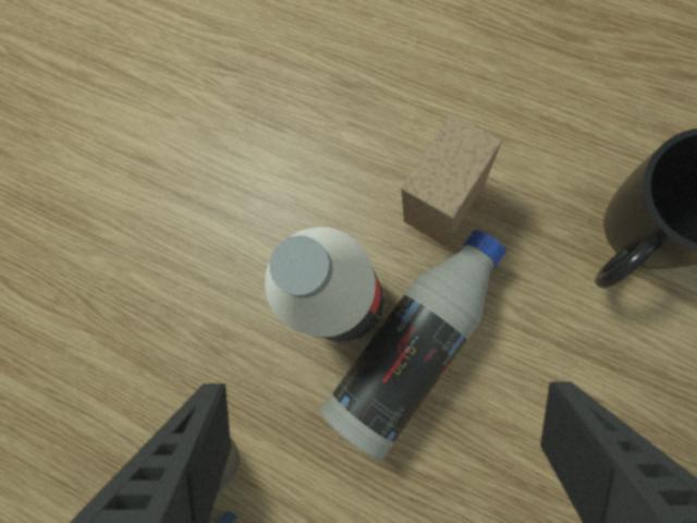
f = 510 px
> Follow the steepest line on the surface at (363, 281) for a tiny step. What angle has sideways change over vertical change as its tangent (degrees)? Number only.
30
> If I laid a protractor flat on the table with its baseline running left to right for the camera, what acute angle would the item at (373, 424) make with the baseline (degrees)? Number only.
53
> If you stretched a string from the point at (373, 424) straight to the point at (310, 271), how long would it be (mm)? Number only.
147
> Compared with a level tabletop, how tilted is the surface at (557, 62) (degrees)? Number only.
0
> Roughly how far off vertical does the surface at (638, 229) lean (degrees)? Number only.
1
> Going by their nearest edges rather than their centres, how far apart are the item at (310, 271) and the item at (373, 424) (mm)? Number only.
5
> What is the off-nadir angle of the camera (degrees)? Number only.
13
